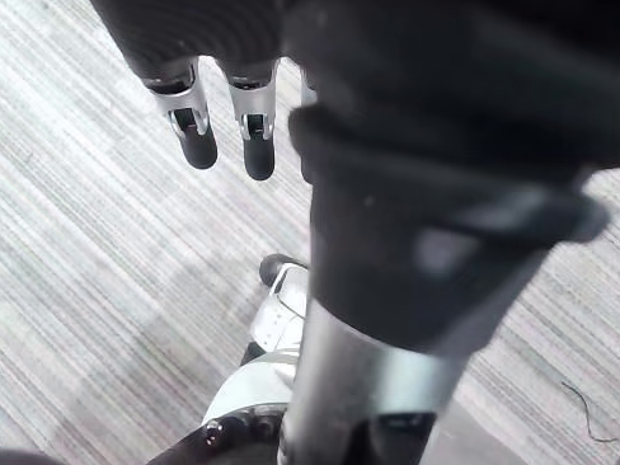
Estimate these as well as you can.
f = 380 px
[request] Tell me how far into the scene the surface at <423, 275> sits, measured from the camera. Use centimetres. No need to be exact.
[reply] I'd estimate 7 cm.
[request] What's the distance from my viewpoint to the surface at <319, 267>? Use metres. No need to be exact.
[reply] 0.08 m.
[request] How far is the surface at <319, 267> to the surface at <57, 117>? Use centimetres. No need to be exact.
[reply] The distance is about 76 cm.
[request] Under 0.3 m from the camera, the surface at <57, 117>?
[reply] no
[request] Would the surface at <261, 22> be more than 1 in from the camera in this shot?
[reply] yes
